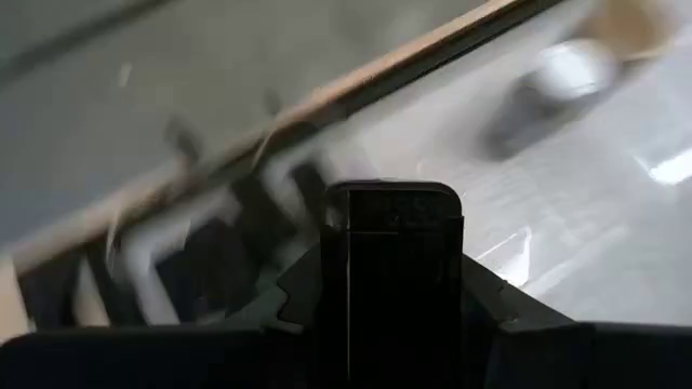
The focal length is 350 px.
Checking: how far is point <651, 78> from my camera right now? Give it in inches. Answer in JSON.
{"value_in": 14.3}
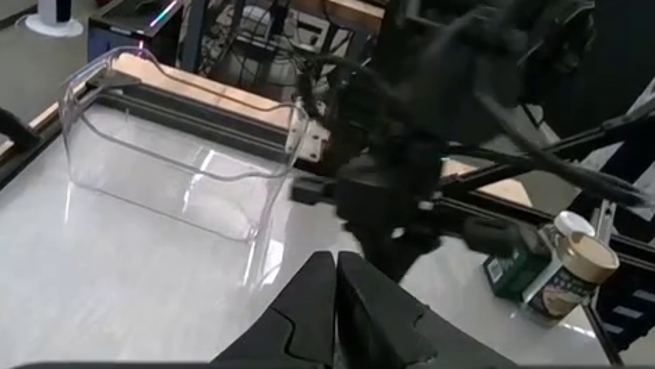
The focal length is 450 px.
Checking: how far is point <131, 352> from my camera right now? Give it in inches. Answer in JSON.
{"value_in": 14.6}
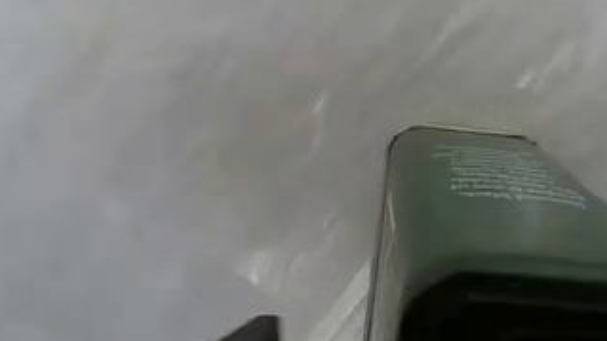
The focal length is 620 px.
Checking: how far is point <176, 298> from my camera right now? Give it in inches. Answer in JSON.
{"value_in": 6.0}
